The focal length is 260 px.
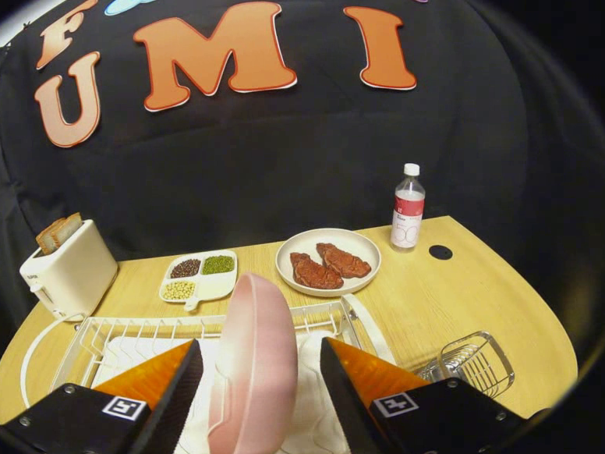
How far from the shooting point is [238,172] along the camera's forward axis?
0.554m

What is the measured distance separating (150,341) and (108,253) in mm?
281

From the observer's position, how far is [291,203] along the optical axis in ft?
1.994

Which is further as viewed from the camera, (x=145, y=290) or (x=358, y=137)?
(x=358, y=137)

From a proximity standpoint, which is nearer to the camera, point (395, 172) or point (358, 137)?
point (358, 137)

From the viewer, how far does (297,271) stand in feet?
1.493

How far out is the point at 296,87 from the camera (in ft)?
1.554

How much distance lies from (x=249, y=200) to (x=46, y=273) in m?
0.474

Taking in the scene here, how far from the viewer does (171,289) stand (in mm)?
416

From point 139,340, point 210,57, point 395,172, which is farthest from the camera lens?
point 395,172

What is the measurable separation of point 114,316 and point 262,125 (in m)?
0.542

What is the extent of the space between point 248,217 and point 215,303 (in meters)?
0.277

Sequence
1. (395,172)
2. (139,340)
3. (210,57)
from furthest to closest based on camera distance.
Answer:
(395,172) > (210,57) > (139,340)

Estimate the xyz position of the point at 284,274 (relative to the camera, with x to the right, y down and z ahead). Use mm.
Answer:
(-30, 99, 453)

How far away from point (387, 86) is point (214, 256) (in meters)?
0.601

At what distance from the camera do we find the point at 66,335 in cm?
28.7

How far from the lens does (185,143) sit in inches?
19.79

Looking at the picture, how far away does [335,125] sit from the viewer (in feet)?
1.729

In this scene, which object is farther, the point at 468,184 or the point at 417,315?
the point at 468,184

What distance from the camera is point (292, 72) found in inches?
17.90

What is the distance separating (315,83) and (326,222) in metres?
0.382

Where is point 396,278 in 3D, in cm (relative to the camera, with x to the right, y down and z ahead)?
(17.4, 10.3, 43.6)

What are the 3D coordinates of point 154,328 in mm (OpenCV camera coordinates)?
(-235, 190, 335)
